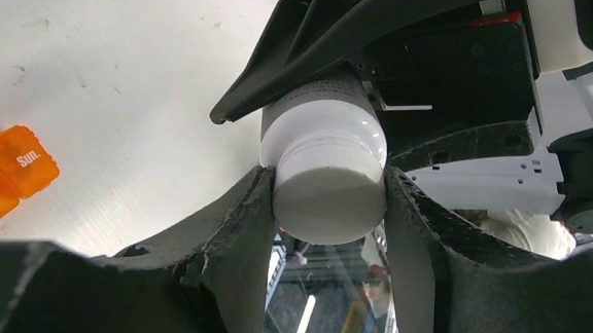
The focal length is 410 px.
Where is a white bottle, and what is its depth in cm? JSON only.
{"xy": [323, 141], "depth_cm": 13.6}
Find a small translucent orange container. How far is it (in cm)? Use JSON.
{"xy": [28, 169], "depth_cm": 24.0}
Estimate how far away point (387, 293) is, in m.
0.852
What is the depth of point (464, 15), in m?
0.171
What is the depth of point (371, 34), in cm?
15.7
